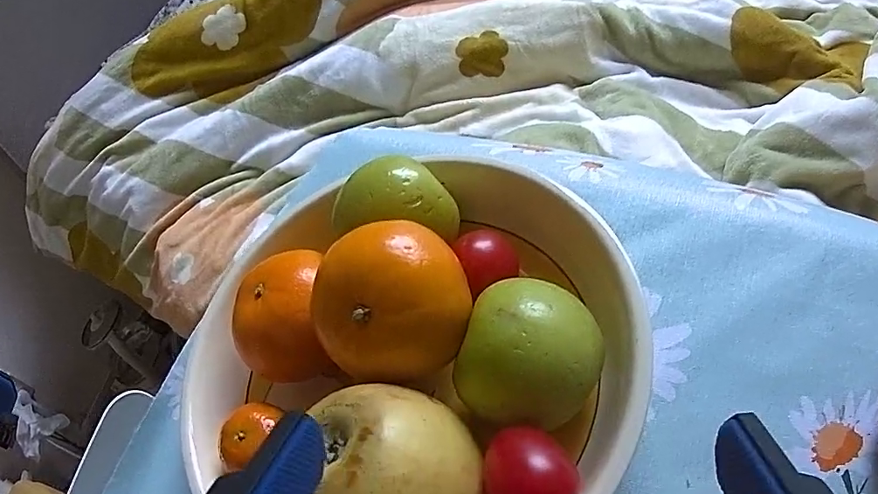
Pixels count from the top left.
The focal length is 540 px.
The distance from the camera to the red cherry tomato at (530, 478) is 14.7 cm.
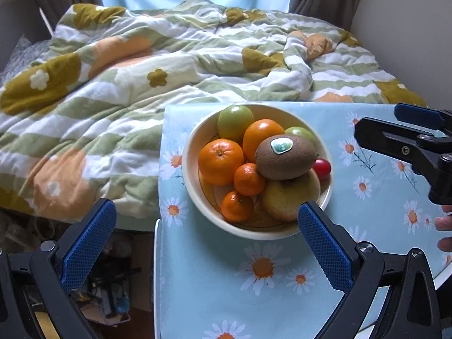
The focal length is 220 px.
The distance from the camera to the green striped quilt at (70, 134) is 56.0 cm.
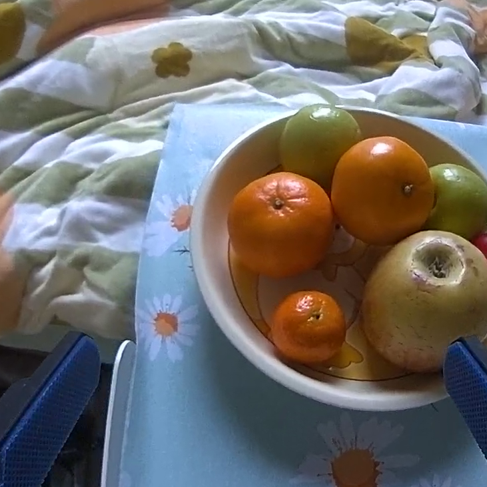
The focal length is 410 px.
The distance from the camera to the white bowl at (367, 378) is 20.2 cm.
